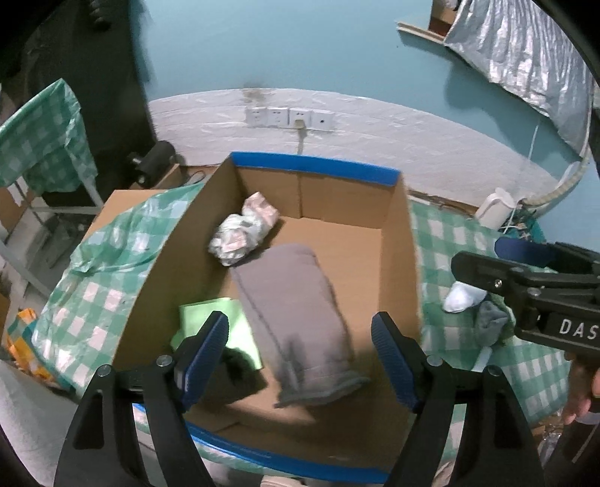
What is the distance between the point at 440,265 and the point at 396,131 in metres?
0.655

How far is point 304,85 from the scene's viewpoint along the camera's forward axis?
654mm

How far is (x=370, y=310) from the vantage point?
0.876 feet

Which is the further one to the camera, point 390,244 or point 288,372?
point 390,244

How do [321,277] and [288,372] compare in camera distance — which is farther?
[321,277]

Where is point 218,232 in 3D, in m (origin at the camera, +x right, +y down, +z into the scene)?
(-0.101, -0.025, 0.276)

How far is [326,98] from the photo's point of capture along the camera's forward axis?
0.683 metres

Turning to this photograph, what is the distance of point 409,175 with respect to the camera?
0.879 metres

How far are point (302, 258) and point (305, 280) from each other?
0.040 meters

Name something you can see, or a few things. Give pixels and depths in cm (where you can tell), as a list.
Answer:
- grey sock (491,322)
- grey folded towel (296,315): 22.6 cm
- white sock (463,298): 24.3 cm
- light green cloth (240,329): 24.9 cm
- dark sock (240,365): 21.7 cm
- cardboard box (398,240): 23.5 cm

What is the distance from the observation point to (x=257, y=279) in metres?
0.270

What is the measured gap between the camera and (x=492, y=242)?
344 mm

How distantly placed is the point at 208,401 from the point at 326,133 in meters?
0.894

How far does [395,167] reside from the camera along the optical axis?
2.841 feet

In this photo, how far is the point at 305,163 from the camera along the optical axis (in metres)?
0.271

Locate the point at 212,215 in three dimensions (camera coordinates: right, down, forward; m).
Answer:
(-0.106, -0.045, 0.269)

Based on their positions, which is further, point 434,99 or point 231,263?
point 434,99

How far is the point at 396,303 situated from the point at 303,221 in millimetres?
195
